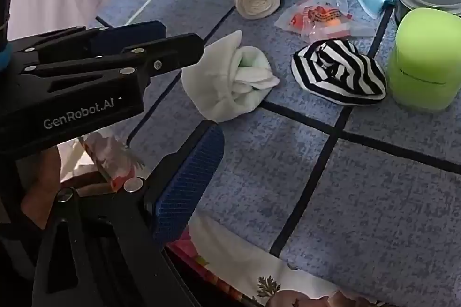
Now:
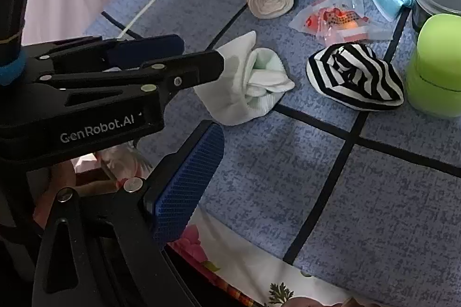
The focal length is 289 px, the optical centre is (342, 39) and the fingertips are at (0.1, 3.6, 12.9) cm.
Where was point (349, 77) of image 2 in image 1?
[332, 73]
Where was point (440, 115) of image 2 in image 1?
[422, 109]
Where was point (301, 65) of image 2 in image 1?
[287, 63]
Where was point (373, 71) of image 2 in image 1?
[355, 66]
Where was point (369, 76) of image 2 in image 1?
[351, 71]
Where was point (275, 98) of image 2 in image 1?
[261, 95]
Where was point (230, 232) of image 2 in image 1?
[218, 226]
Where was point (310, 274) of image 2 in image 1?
[296, 267]
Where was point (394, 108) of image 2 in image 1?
[376, 102]
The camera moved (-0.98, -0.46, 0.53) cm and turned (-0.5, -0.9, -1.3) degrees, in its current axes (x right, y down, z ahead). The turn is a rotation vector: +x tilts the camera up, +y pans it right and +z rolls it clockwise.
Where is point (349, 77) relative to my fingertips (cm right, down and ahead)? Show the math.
Match in image 1: (332, 73)
Lens distortion: small
Corrected for the turn = (332, 73) rotated by (0.5, 0.9, 1.3) degrees = (336, 70)
Disparity in x = 336 - 349 = -13 px
Pixels from centre = 336 - 342 = -6 px
Depth = (focal length · move right - pixels from centre · move ahead) / disparity = (289 · (-0.98) - (-6) · 0.53) / (-13) = (-283.22 - (-3.18)) / (-13) = -280.04 / (-13) = 21.5 cm
Right of the camera = (x - centre x) · depth / focal length = (349 - 342) · 21.5 / 289 = 0.5 cm
Down from the camera = (y - centre y) · depth / focal length = (77 - 39) · 21.5 / 289 = 2.8 cm
From the fingertips = (right, down, depth) - fingertips = (0.5, 2.8, 21.5) - (0.1, 3.6, 12.9) = (0.4, -0.8, 8.6) cm
Is that point where the fingertips would close? no
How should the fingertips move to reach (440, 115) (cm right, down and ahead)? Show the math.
Match in image 1: (422, 109)
Lens distortion: too large to triangulate
Depth ≈ 18.8 cm
Right of the camera ≈ 6.8 cm
Down from the camera ≈ 5.3 cm
From the fingertips = (right, down, depth) - fingertips = (6.8, 5.3, 18.8) - (0.1, 3.6, 12.9) = (6.7, 1.7, 5.9) cm
Is that point where the fingertips would close? no
